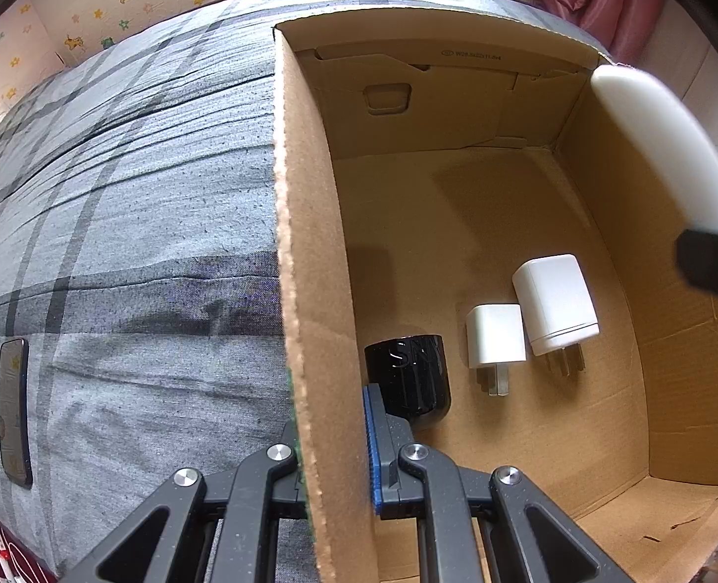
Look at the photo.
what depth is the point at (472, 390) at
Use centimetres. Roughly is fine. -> 15 centimetres or so.
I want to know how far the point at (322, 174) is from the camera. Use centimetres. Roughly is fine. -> The point at (322, 174) sits about 10 centimetres away.
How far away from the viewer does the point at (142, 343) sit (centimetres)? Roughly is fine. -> That's 16 centimetres.
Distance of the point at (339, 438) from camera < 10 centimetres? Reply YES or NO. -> YES
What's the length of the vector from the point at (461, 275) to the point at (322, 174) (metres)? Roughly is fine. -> About 0.11 metres apart.
